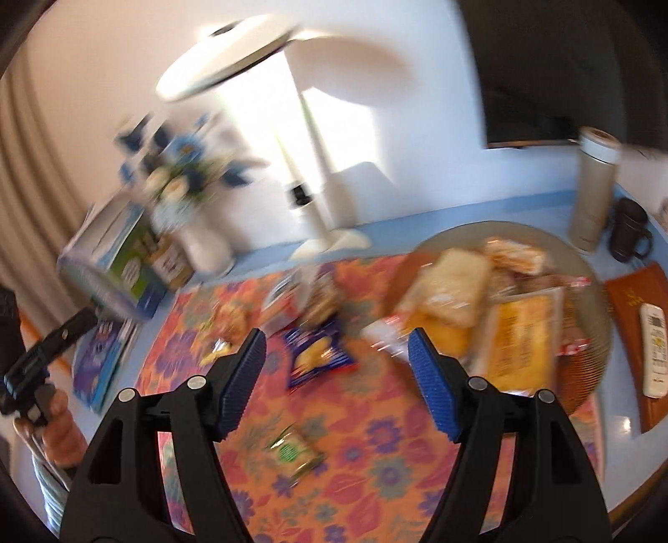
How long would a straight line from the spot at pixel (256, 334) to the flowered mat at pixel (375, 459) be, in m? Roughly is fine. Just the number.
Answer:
0.22
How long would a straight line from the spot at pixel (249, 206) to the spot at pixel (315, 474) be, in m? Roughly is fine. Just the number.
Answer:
0.50
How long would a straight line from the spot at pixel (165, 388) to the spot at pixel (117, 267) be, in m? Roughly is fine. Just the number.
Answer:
0.33
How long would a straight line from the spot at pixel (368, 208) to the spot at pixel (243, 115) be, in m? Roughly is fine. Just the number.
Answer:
0.31
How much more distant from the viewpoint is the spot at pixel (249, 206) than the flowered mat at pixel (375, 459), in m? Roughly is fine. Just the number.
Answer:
0.31
